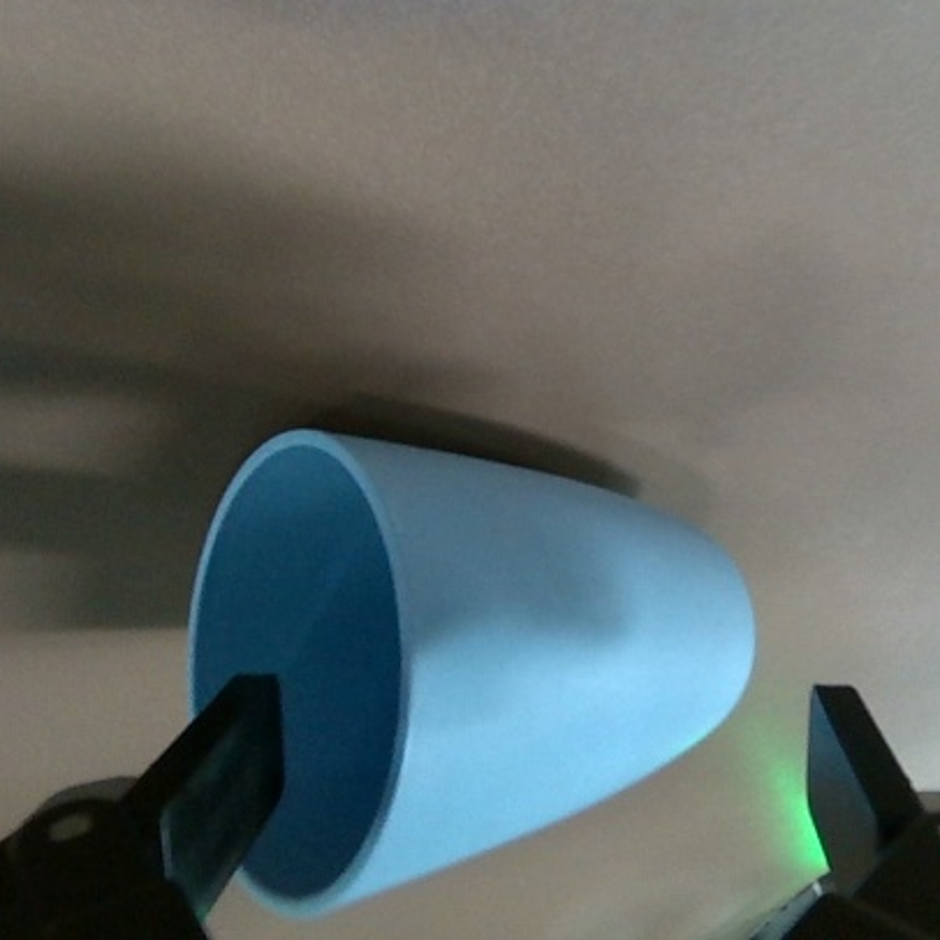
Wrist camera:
Where do I need to move, side to side and up and down, to be pointing at the light blue cup seen at (x=461, y=670)? Answer in a sentence.
Move the gripper 1.0 centimeters left and 2.4 centimeters up.
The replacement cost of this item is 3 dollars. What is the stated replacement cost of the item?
The stated replacement cost is 3 dollars.
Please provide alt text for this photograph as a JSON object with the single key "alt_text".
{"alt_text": "A light blue cup lying on its side on a plain surface between two black gripper fingers."}
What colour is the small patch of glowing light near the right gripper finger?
Bright green
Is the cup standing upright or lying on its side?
Lying on its side
